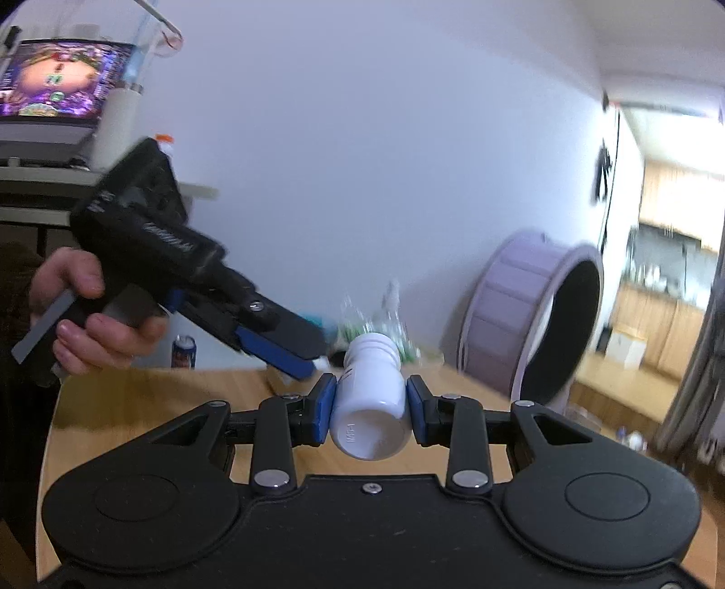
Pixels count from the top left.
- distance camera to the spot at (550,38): 122.3 cm.
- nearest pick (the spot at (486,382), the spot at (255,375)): The spot at (255,375).
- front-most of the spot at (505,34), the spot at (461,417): The spot at (461,417).
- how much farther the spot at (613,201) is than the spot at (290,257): 122.0 cm.
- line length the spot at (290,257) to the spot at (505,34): 135.1 cm.
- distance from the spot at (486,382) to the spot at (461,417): 121.7 cm.
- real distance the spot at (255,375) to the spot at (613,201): 289.1 cm.
